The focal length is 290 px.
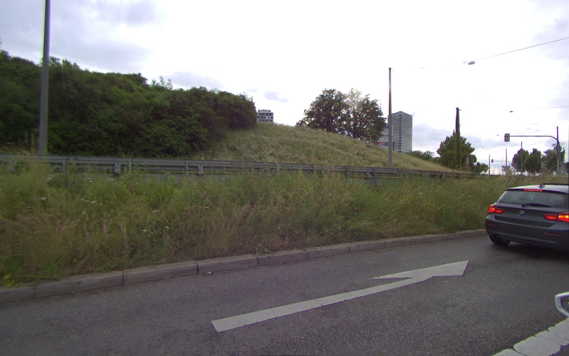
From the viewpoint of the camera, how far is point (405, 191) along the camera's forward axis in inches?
357

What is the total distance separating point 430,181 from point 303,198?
20.0 feet

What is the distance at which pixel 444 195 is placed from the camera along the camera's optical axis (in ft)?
27.7

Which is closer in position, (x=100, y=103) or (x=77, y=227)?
(x=77, y=227)

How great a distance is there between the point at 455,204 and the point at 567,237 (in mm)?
3254

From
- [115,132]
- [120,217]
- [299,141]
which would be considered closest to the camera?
[120,217]

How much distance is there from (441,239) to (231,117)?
28.7 m

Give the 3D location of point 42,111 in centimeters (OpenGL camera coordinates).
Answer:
(-1399, 380, -1671)

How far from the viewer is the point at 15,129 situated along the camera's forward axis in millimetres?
17225

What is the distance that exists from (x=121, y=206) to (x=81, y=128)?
697 inches

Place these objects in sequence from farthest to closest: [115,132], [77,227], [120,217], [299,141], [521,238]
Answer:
[299,141]
[115,132]
[521,238]
[120,217]
[77,227]

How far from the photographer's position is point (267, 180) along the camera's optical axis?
748 cm

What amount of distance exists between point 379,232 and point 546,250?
335 cm

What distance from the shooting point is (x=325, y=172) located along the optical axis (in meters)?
8.62

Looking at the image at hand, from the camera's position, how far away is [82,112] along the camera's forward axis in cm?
1968

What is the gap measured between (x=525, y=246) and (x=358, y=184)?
12.8 feet

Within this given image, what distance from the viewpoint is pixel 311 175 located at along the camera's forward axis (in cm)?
826

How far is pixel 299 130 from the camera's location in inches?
1503

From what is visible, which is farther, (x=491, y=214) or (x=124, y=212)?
(x=491, y=214)

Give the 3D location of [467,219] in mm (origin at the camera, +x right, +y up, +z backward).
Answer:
(5214, -1089, -8405)

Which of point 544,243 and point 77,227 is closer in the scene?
point 77,227

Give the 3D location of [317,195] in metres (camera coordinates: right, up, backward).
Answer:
(0.80, -0.37, -7.53)

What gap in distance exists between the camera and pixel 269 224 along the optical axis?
240 inches
